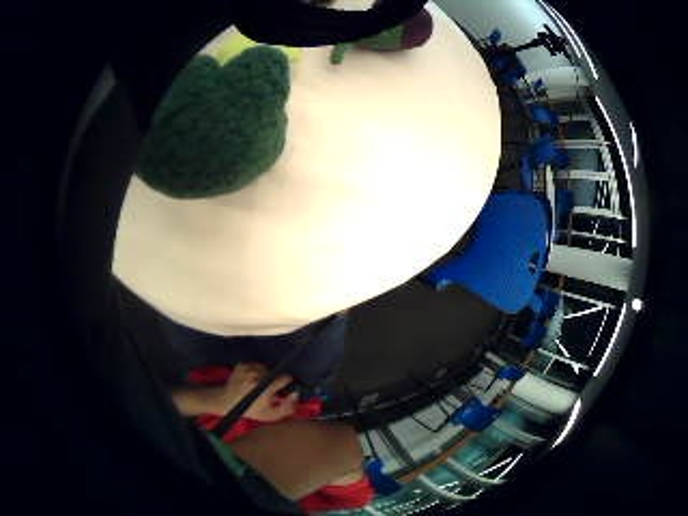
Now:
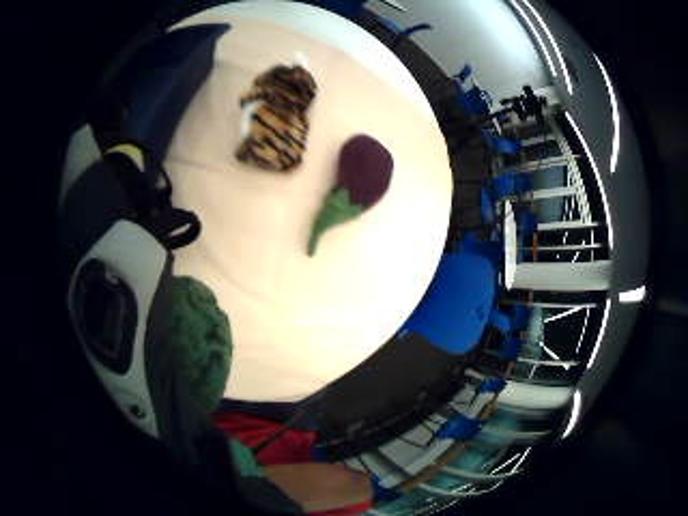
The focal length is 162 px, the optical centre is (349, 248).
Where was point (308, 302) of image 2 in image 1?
[334, 142]
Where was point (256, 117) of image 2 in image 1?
out of view
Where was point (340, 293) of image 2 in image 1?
[382, 147]
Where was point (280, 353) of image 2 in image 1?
[277, 224]
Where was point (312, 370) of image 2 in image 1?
[329, 274]
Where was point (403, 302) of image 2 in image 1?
[461, 204]
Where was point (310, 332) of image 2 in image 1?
[333, 193]
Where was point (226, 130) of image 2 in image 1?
out of view
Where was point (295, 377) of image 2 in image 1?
[298, 282]
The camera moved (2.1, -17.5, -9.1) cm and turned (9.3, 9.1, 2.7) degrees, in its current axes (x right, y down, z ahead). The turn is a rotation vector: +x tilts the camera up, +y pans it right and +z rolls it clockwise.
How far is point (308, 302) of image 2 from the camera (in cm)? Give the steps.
Same point in image 1: (334, 142)
Lens distortion: too large to triangulate
Depth: about 25.6 cm
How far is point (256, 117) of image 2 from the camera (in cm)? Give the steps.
Same point in image 1: out of view, so can't triangulate
Depth: about 13.8 cm
